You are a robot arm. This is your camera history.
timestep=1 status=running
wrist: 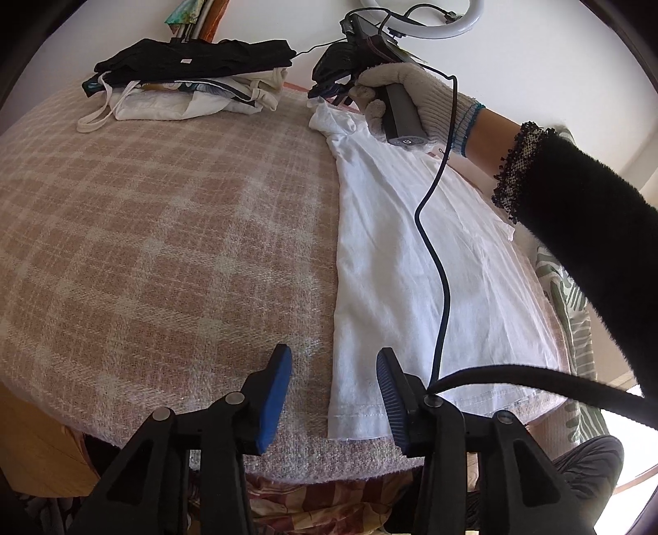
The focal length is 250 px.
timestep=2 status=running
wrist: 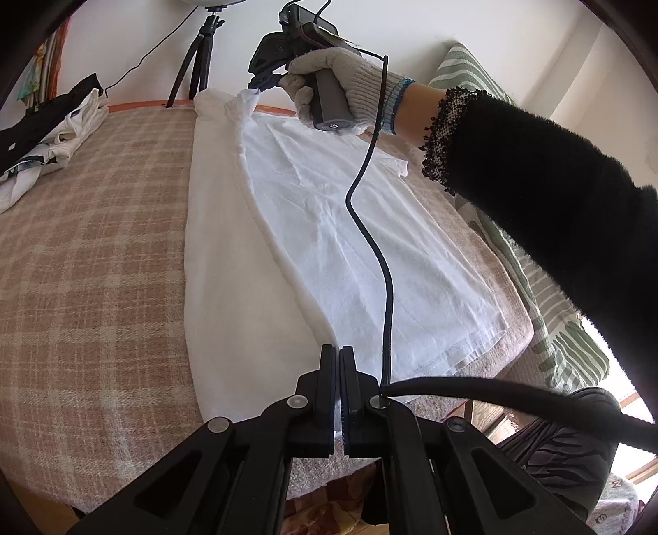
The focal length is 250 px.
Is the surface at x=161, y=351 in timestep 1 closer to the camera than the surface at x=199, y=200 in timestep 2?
Yep.
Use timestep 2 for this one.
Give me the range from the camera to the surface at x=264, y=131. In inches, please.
Approx. 13.0in.
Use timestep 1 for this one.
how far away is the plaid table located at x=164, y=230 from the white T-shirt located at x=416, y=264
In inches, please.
Approx. 7.5in.
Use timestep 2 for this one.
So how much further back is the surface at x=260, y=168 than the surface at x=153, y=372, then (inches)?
Approx. 5.7in.
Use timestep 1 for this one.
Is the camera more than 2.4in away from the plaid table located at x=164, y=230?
Yep.
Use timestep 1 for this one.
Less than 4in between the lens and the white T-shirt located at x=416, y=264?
Nope.
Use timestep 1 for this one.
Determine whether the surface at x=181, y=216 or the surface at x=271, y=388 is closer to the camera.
The surface at x=271, y=388.
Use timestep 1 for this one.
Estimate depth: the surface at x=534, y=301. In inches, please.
Approx. 13.6in.
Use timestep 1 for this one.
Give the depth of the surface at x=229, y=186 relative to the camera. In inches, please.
Approx. 6.7in.
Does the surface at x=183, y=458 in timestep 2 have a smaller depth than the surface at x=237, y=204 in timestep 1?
Yep.
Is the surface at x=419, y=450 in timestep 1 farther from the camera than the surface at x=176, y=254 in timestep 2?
Nope.
